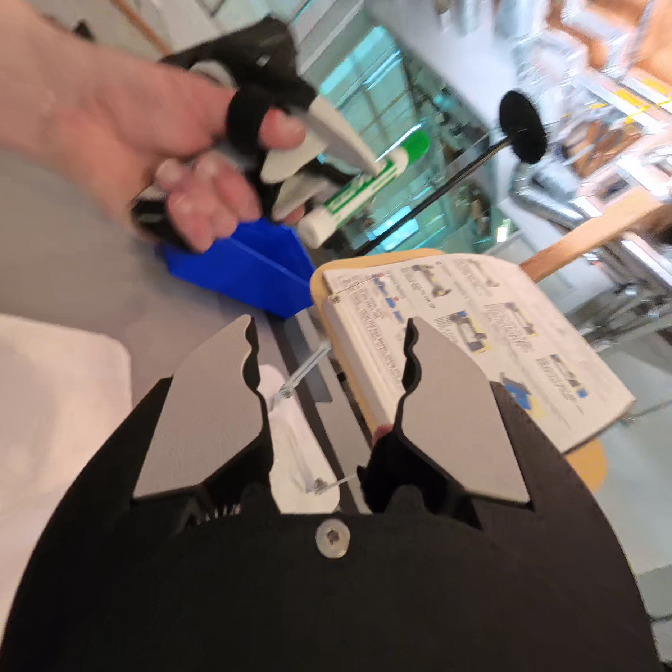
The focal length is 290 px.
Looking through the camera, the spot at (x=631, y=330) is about 2.989 m away.
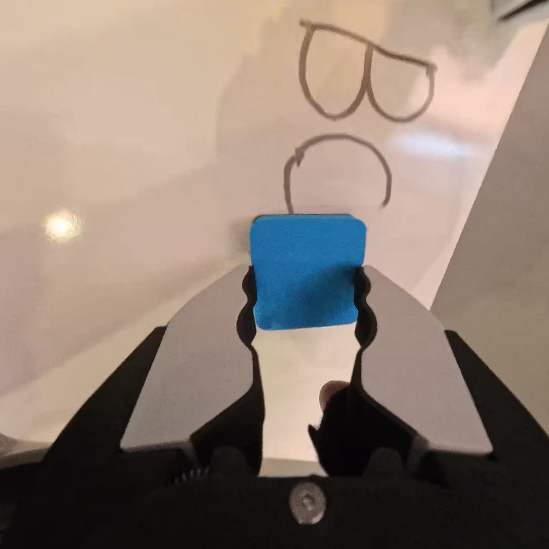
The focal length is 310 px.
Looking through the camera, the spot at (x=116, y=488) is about 0.056 m away.
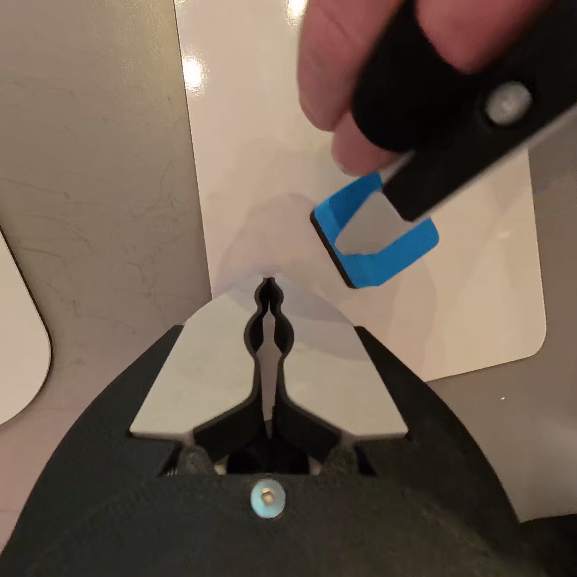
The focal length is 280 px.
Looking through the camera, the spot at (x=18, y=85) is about 0.117 m away.
